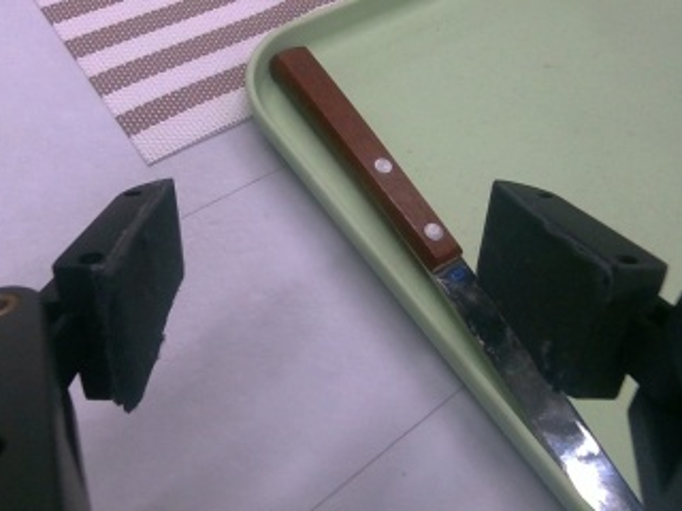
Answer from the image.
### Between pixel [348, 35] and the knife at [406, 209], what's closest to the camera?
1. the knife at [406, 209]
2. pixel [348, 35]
1

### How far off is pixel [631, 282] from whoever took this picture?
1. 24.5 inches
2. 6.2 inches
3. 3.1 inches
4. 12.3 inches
3

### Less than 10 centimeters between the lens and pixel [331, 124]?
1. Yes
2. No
2

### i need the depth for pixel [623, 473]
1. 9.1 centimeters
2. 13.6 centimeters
2

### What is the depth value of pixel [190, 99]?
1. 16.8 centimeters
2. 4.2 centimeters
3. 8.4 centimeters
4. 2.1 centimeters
1

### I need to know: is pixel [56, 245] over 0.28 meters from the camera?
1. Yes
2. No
2

